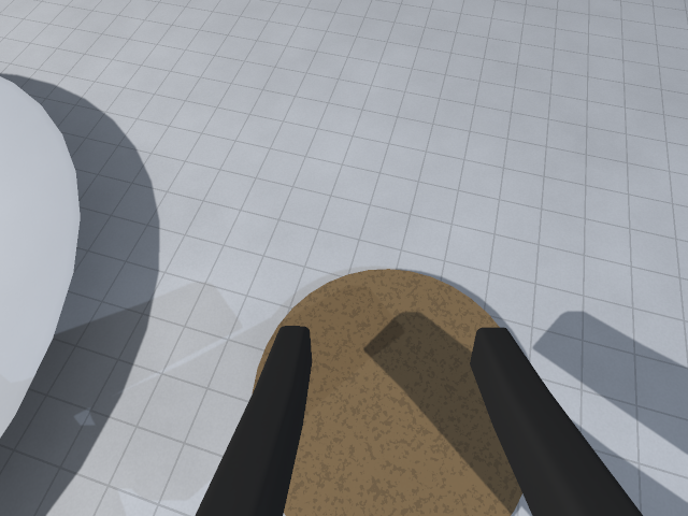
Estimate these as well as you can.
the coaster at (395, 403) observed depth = 121 mm.
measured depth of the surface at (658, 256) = 146 mm.
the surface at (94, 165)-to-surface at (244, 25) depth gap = 42 mm.
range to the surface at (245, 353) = 133 mm.
